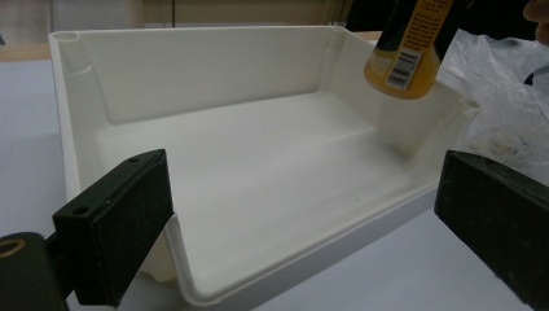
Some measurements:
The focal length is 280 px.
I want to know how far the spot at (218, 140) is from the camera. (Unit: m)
around 0.271 m
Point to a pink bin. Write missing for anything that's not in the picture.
missing
